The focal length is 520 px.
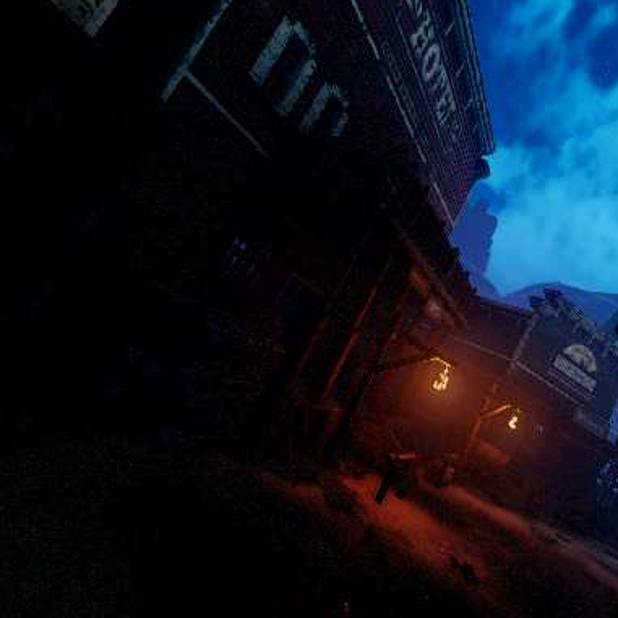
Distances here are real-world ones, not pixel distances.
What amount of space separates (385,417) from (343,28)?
10.2 metres

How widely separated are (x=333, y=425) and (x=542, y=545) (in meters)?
7.29

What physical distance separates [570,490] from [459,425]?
1073 centimetres

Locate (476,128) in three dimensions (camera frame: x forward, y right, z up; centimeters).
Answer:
(1980, 684, 737)

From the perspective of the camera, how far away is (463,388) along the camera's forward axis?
2265cm

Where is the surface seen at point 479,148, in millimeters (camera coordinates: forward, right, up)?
(20998, 7364, 6940)

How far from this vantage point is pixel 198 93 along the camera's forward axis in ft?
28.9

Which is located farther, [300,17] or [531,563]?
[531,563]

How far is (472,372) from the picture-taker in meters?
22.7

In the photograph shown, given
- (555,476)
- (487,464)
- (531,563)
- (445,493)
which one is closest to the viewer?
(531,563)

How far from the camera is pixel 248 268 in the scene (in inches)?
485

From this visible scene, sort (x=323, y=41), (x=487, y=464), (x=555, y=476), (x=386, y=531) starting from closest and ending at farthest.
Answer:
(x=386, y=531) < (x=323, y=41) < (x=487, y=464) < (x=555, y=476)

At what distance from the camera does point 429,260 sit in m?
11.7

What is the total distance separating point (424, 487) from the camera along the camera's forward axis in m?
14.0

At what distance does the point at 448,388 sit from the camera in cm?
2555

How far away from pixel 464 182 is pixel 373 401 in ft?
37.4

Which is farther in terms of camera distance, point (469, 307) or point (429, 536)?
point (469, 307)

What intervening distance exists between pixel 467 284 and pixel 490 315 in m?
9.89

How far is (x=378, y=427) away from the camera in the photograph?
13112 mm

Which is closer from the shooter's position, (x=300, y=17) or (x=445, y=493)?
(x=300, y=17)

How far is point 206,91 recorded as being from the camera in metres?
8.90

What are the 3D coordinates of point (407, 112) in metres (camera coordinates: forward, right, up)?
(14.77, 2.98, 5.92)

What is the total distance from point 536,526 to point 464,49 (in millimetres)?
15635
